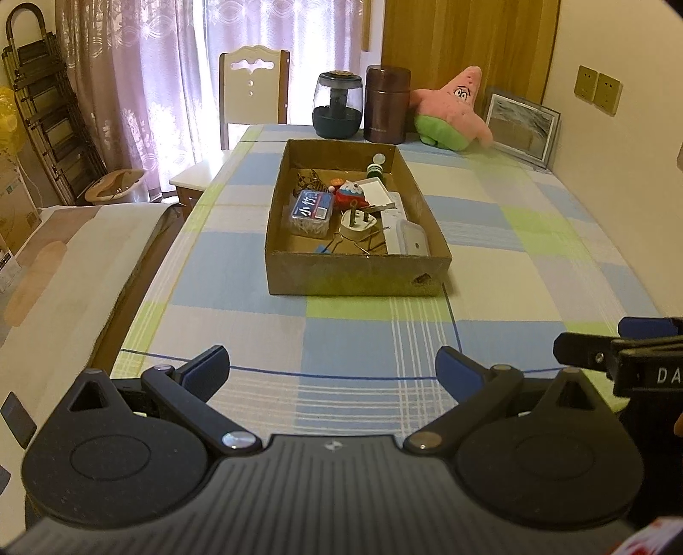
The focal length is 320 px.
- Nearer to camera: the blue label located at (310, 212), or point (420, 10)? Use a full sentence.
- Comparing the blue label located at (310, 212) and point (420, 10), the smaller distance from the camera belongs to the blue label located at (310, 212).
- Is point (363, 132) more distant from the camera than 200 centimeters? Return a boolean.
- false
- Could you estimate how far the pink star plush located at (453, 111) is from the camera? Use a full sentence.
- The pink star plush located at (453, 111) lies at roughly 65.5 centimeters from the camera.
